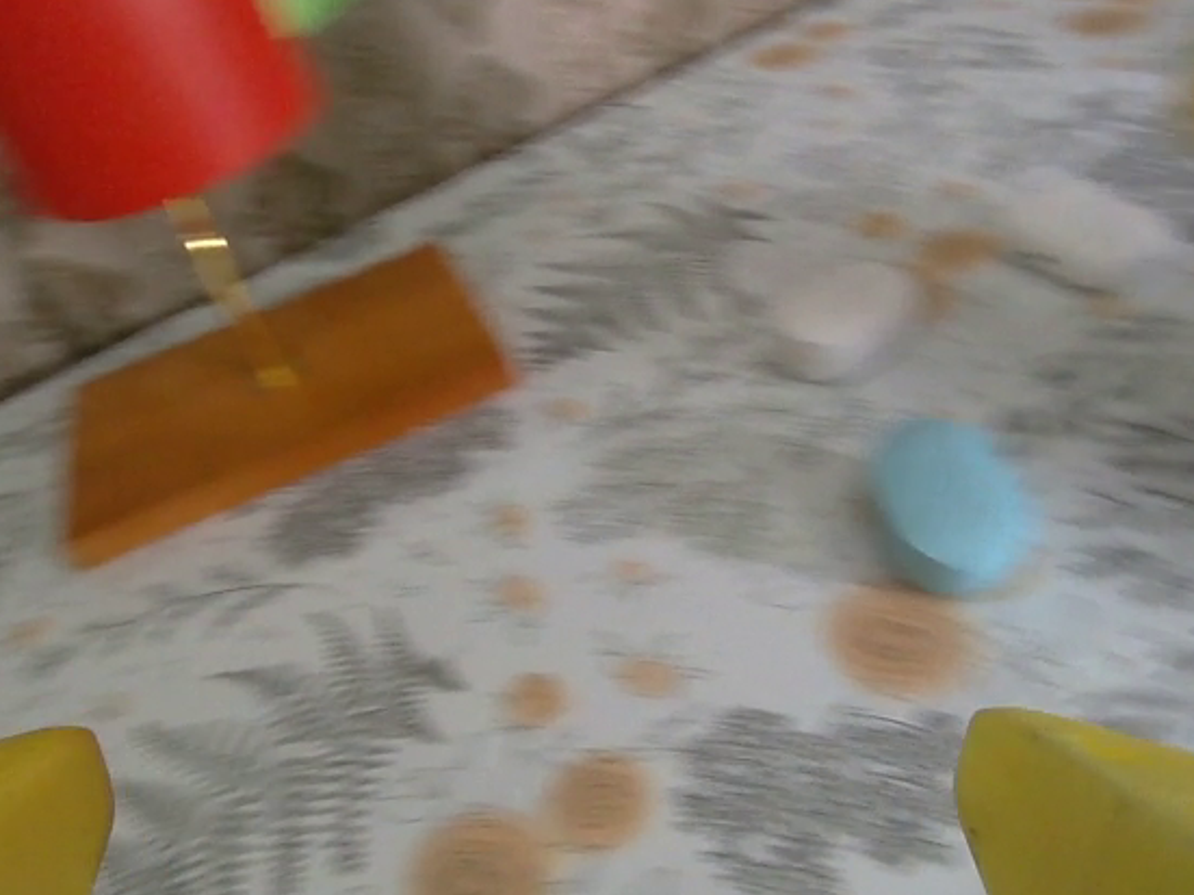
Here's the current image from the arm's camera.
The distance between the lens and the light blue case at (956, 516) is 10.2 inches.
The physical width of the light blue case at (956, 516) comes out to 1.8 inches.
